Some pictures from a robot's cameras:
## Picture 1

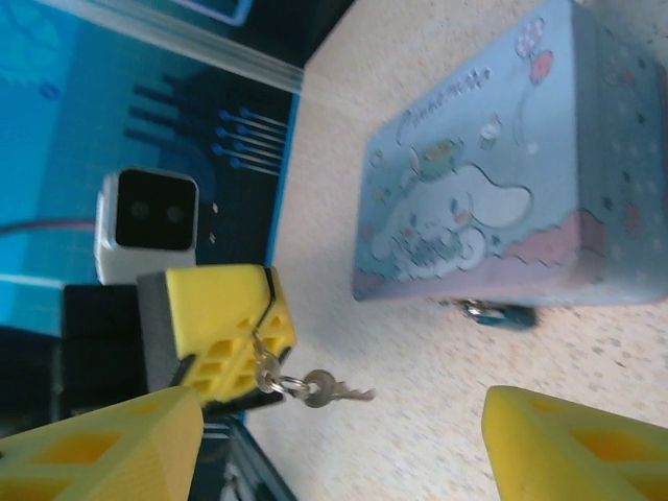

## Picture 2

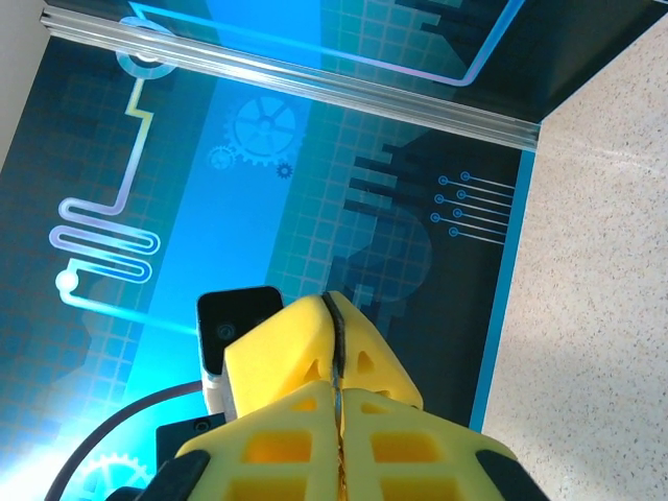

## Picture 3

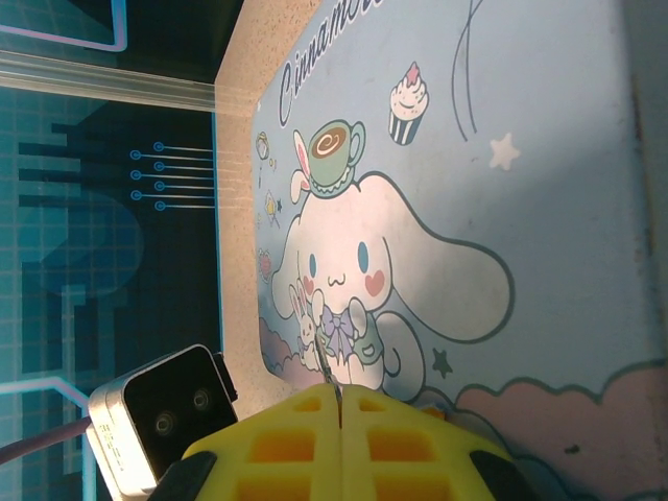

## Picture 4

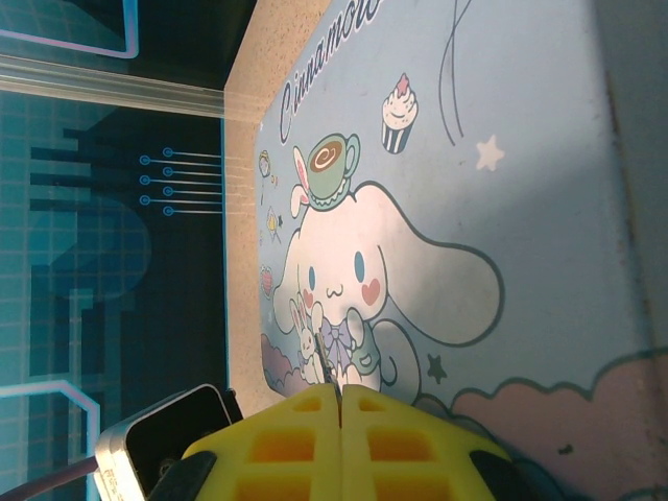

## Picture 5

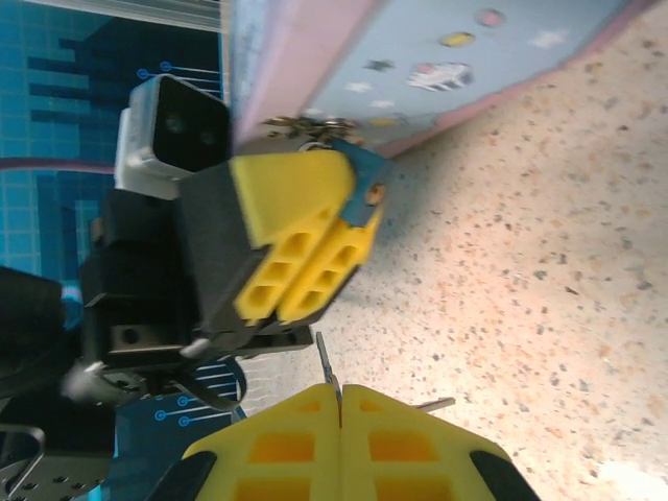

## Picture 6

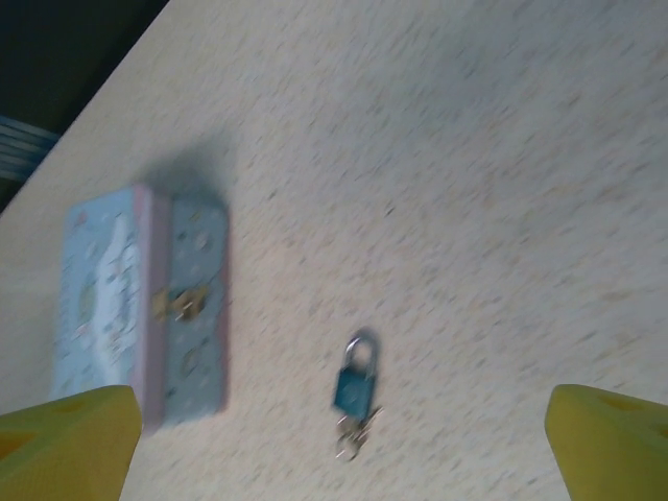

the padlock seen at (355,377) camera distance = 250 millimetres
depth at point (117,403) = 87 millimetres
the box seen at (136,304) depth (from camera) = 270 millimetres
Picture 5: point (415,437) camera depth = 71 millimetres
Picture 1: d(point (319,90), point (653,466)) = 738 millimetres
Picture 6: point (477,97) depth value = 233 millimetres
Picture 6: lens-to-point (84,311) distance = 309 millimetres
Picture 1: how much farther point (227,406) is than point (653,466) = 127 millimetres
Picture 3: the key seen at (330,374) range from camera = 133 millimetres
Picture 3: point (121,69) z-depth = 704 millimetres
